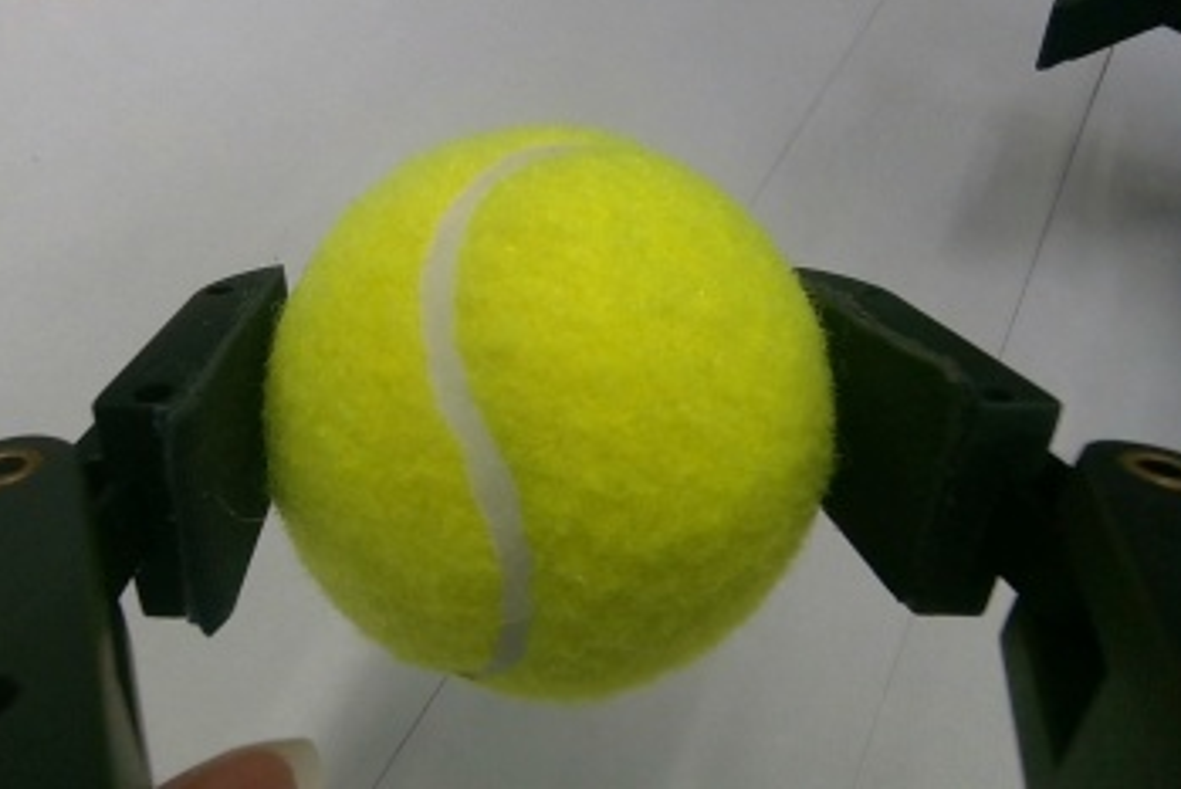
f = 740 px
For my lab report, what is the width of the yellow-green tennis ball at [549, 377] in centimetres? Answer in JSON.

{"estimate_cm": 6.6}

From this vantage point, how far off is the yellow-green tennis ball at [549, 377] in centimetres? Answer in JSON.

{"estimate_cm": 7.1}

